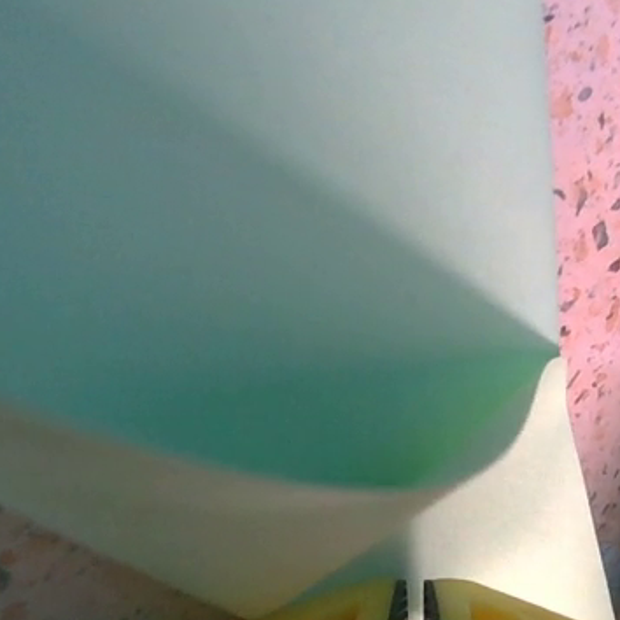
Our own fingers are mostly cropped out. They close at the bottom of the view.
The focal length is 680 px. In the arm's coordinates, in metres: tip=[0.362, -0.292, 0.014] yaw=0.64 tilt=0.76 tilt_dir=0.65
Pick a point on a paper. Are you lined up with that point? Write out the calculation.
Paper: at (195, 202)
Spot straight below the gripper: (404, 600)
Offset right in the image ≈ -0.021 m
Offset up in the image ≈ 0.058 m
Image right, in the arm's axes = (cos(yaw), sin(yaw)) = (cos(0.64), sin(0.64)) = (0.802, 0.597)
Image up, in the arm's axes = (-sin(yaw), cos(yaw)) = (-0.597, 0.802)
Move = offset right × image right + offset up × image up = -0.021 × (0.802, 0.597) + 0.058 × (-0.597, 0.802) = (-0.051, 0.034) m
New position = tip + move = (0.362, -0.292) + (-0.051, 0.034) = (0.311, -0.258) m
Distance to move = √((-0.051)² + 0.034²) = 0.061 m
Lined up (within 0.02 m)? 0.061 ≥ 0.02, so no
